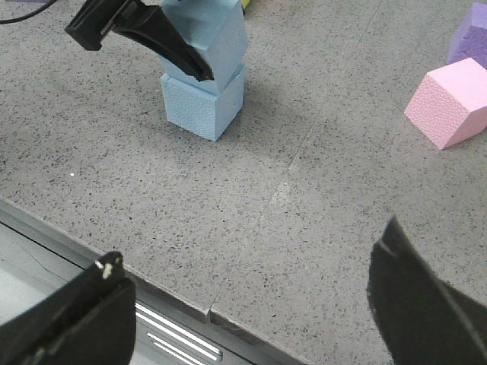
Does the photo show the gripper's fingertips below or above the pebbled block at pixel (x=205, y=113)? The gripper's fingertips appear below the pebbled block at pixel (x=205, y=113) in the photo.
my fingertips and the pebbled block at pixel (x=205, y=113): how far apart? The pebbled block at pixel (x=205, y=113) is 26.1 cm away.
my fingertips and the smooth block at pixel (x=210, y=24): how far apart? The smooth block at pixel (x=210, y=24) is 24.0 cm away.
